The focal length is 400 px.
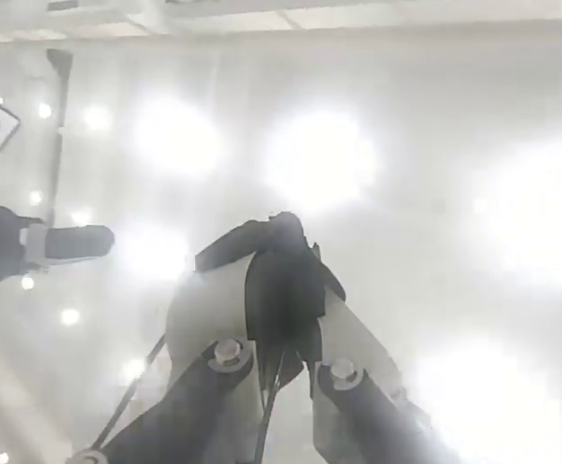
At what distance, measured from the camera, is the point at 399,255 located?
3.827 m

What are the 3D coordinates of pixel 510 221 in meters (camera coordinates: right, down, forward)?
(2.008, -0.068, 3.435)

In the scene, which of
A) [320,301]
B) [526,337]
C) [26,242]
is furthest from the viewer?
[526,337]

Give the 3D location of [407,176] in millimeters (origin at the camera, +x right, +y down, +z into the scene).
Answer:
(1211, -498, 3816)

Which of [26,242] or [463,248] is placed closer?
[26,242]

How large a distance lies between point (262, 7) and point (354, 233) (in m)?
2.802

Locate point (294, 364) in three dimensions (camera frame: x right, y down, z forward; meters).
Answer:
(0.004, 0.043, 0.123)

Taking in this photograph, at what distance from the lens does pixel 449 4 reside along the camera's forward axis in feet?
12.300

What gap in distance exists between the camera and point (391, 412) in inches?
3.12

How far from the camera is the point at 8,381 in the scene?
18.187 ft

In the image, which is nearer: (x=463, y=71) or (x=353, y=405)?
(x=353, y=405)

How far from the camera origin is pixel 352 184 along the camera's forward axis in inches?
159.34

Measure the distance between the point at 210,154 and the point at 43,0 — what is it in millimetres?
3514

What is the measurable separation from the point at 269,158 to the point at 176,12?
7.746ft

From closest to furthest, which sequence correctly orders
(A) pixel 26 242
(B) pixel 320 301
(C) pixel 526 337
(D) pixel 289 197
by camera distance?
(B) pixel 320 301 → (A) pixel 26 242 → (C) pixel 526 337 → (D) pixel 289 197

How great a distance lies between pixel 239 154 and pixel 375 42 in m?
1.809

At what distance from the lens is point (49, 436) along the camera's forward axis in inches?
201.02

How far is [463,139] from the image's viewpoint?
3.618m

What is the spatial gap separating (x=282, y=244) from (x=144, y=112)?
5699 millimetres

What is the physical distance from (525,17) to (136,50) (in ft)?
14.717

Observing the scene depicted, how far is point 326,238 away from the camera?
414.4 centimetres

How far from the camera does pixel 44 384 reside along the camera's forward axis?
5557 millimetres

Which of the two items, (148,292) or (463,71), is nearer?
(463,71)
